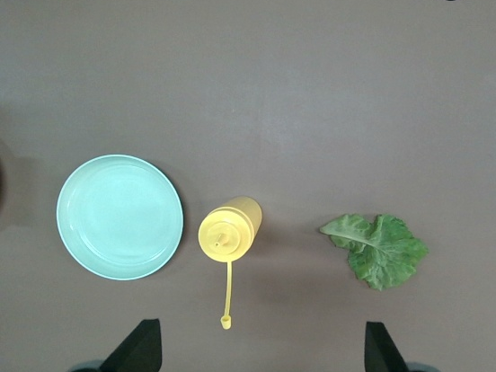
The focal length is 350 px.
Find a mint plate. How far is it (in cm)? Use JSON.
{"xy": [119, 216], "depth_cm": 55.7}
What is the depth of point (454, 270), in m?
0.572
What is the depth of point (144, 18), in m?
0.531
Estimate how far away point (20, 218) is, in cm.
56.6
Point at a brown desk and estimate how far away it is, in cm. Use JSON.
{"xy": [359, 95], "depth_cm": 54.2}
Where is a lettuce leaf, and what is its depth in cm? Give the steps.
Pixel: (378, 249)
Edges: (353, 214), (405, 279)
Size in the image = √((405 − 353)² + (279 − 214)²) = 83 px
True size ≈ 13.8 cm
Depth = focal length × true size / size in the image = 350 × 13.8 / 83 = 58.2 cm
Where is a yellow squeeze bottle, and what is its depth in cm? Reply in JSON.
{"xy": [229, 231], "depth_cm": 39.8}
